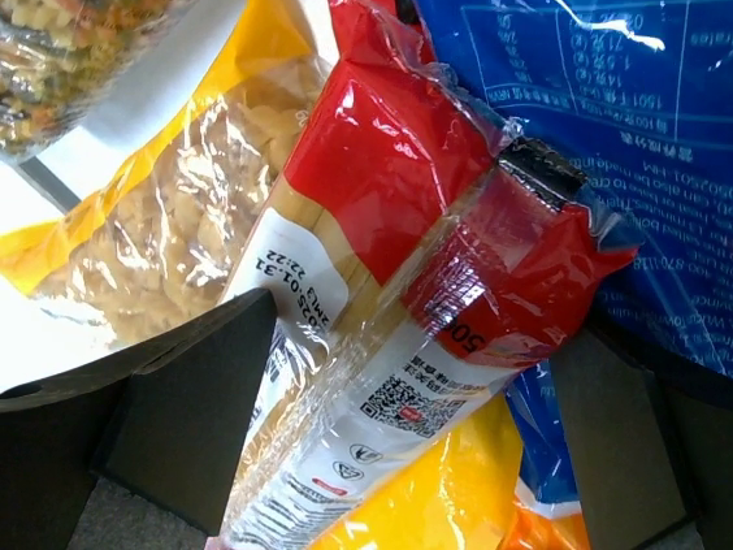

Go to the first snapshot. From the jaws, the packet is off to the left as seen in the photo.
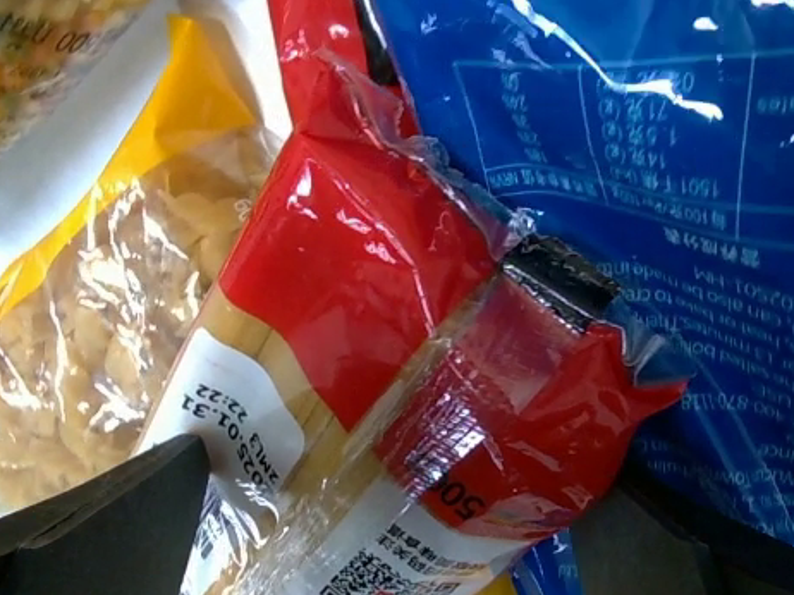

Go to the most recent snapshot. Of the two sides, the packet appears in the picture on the left.
